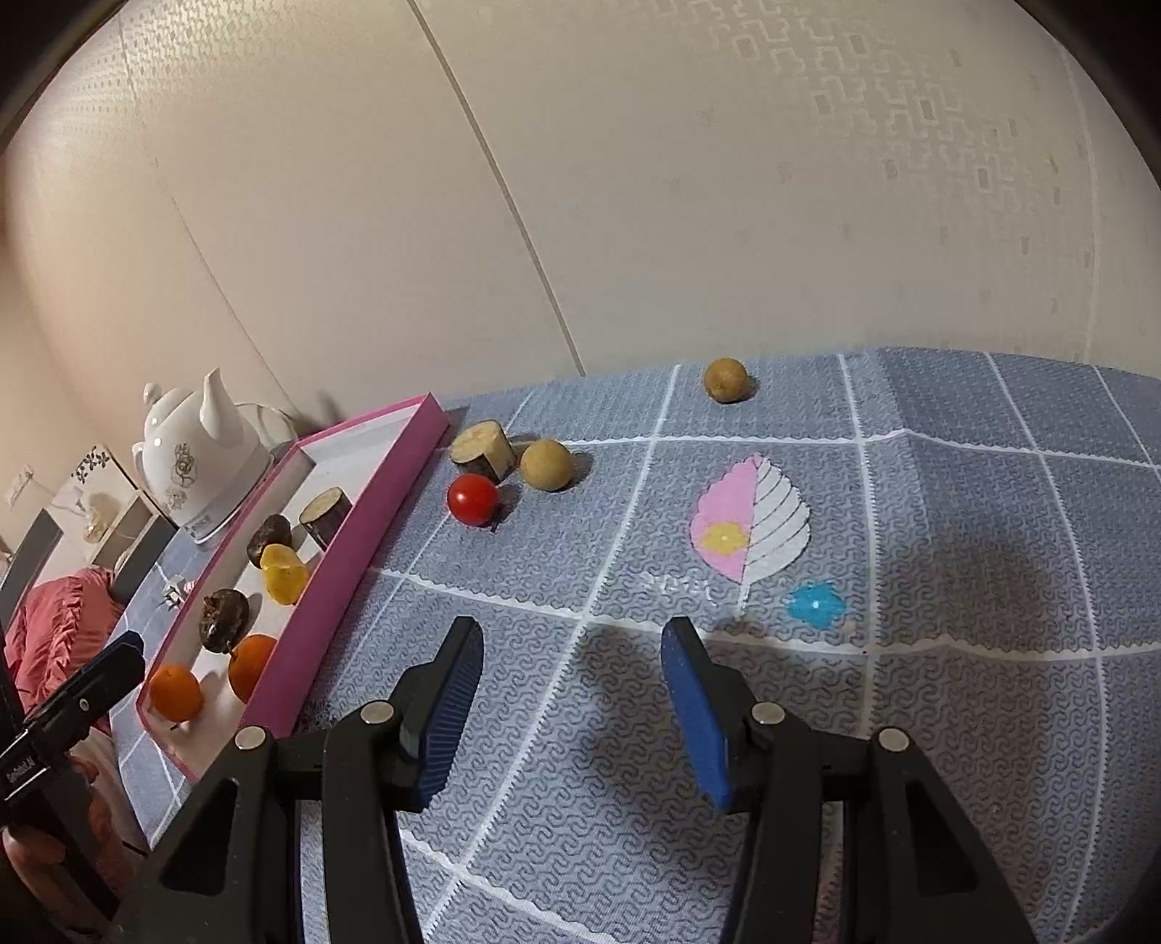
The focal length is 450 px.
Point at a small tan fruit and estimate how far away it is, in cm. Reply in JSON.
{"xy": [727, 381], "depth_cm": 21.8}
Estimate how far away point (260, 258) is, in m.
0.318
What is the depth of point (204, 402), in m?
0.341
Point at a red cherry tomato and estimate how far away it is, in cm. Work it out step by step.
Position in the image: (473, 499)
Endpoints: (448, 488), (495, 509)
Apparent size = sqrt((495 - 448)**2 + (509 - 488)**2) = 51 px
Actual size ~ 2.7 cm
Depth = focal length * actual size / apparent size = 450 * 2.7 / 51 = 23.8 cm
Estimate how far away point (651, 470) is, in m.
0.214
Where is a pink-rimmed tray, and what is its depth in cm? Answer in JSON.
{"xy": [348, 460], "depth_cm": 36.6}
